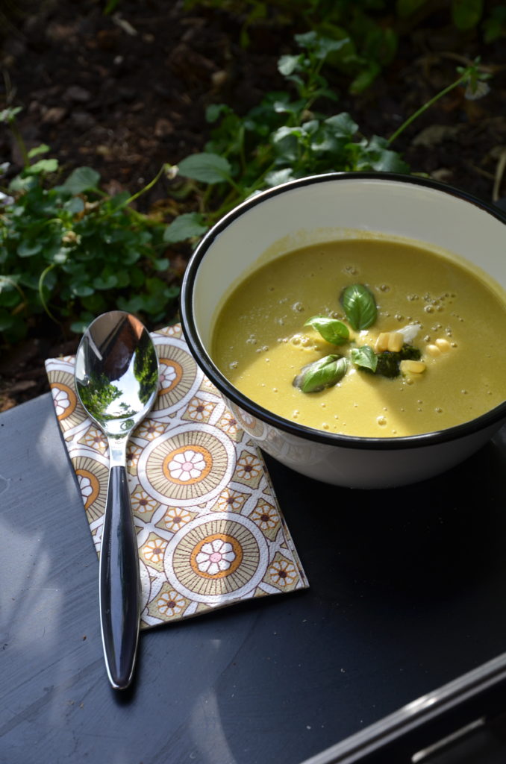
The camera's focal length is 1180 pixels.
Width of the spoon handle seen at (119, 581) greater than 3 cm?
=> no
How long does the basil leaf seen at (321, 374) measure from end to end (cm)?
=> 2.8 cm
What's the spatial distance between the patterned paper napkin seen at (186, 492) and the spoon handle seen at (119, 581) (cm)?
=> 6.3 cm
Before I do anything, I need to know how wide the basil leaf seen at (321, 374) is. [cm]
=> 1.4 cm
How long is the spoon handle seen at (119, 581), as best you can tell (cm)?
=> 10.2 cm
